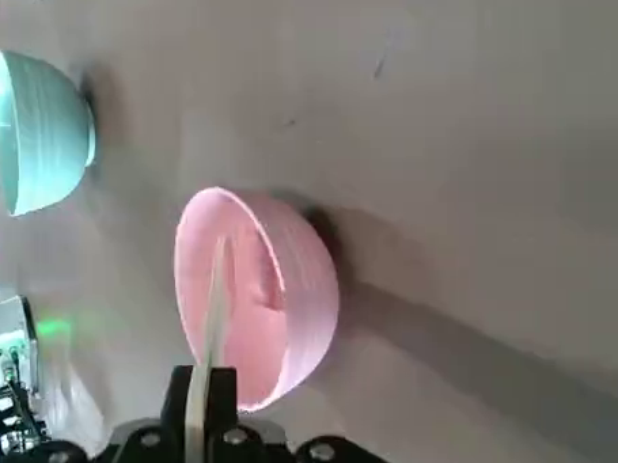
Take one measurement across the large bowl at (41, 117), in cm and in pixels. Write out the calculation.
Real size: about 16.4 cm
Edges: (41, 61), (45, 205)
Size in pixels = sqrt((45 - 41)^2 + (205 - 61)^2) = 144 px
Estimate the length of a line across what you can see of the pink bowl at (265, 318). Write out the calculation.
Real size: about 9.9 cm
Edges: (238, 195), (278, 397)
Size in pixels = sqrt((278 - 238)^2 + (397 - 195)^2) = 206 px
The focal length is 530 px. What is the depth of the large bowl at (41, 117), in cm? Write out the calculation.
Distance = focal length * real size / size in pixels = 530 * 16.4 / 144 = 60.4 cm
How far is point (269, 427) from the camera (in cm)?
13.2
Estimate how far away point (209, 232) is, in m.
0.324
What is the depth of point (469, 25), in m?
0.207
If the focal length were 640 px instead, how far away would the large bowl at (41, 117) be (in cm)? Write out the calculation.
Distance = focal length * real size / size in pixels = 640 * 16.4 / 144 = 72.9 cm
